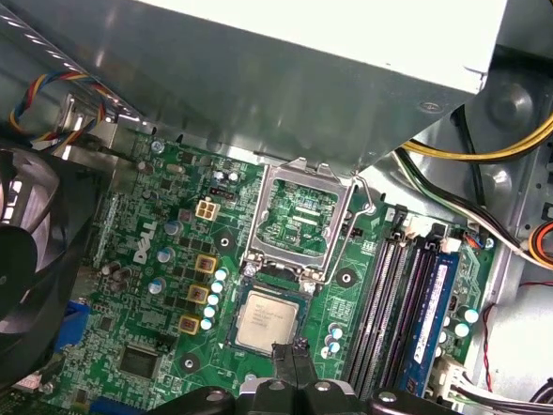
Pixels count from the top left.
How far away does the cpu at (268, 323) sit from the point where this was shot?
21.4 cm.
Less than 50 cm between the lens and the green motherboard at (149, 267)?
Yes.
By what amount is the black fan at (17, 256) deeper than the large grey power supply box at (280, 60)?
3.5 cm.
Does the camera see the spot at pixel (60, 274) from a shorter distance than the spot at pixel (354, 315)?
Yes.
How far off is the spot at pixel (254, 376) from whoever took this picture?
21.5 cm.
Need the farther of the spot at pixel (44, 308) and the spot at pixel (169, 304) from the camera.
The spot at pixel (169, 304).
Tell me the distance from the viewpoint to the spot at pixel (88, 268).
21.2 cm.
